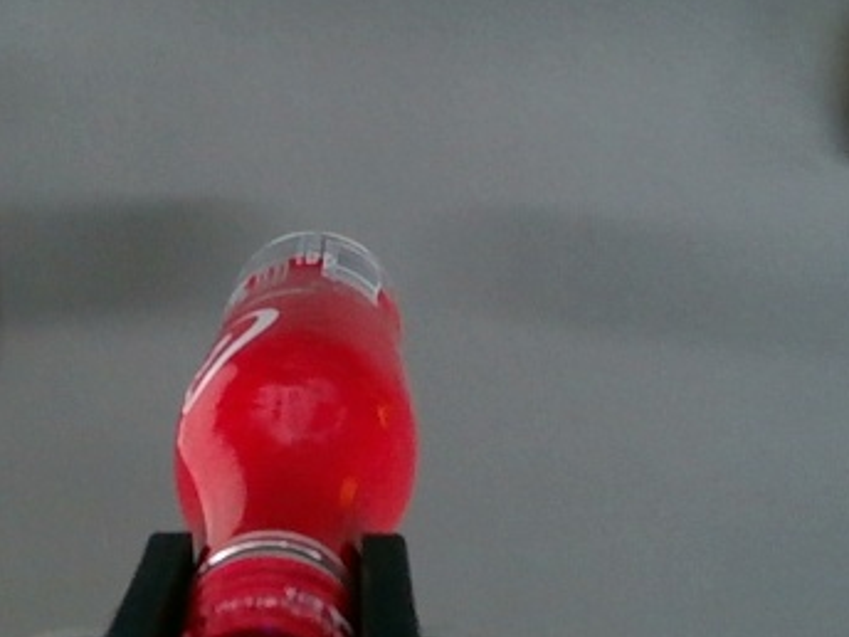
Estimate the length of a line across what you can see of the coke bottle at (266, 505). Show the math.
Actual size ≈ 4.1 cm
Opposite edges: (180, 505), (405, 507)
Size in pixels = √((405 − 180)² + (507 − 505)²) = 225 px
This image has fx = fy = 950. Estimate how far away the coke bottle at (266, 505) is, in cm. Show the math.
Distance from the camera = focal length × actual size / size in pixels = 950 × 4.1 / 225 = 17.3 cm
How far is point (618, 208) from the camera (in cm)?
43.7
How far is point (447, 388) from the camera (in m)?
0.47
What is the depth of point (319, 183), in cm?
42.9
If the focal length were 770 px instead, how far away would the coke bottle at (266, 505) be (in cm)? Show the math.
Distance from the camera = focal length × actual size / size in pixels = 770 × 4.1 / 225 = 14.0 cm
